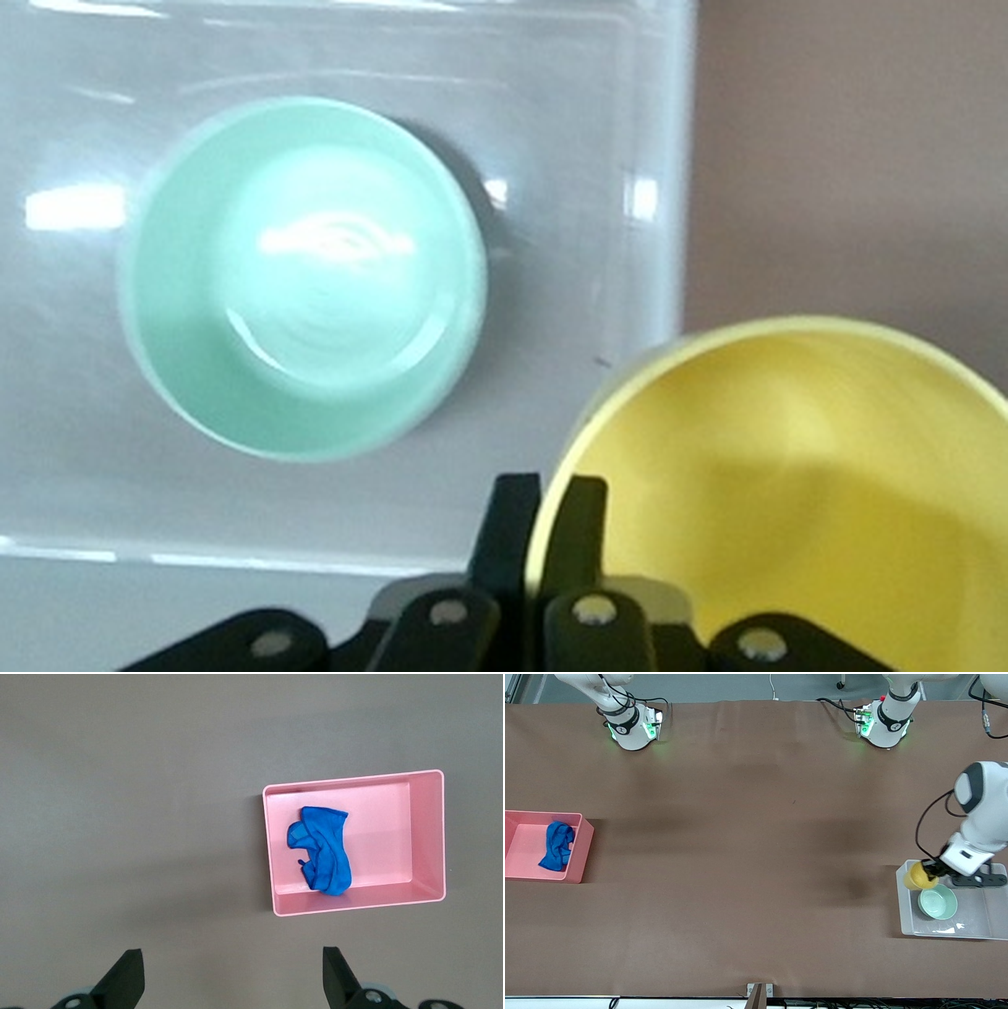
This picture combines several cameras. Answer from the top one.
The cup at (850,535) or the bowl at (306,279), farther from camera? bowl
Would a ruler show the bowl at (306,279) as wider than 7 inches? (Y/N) N
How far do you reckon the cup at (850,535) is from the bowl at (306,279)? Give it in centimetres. 24.7
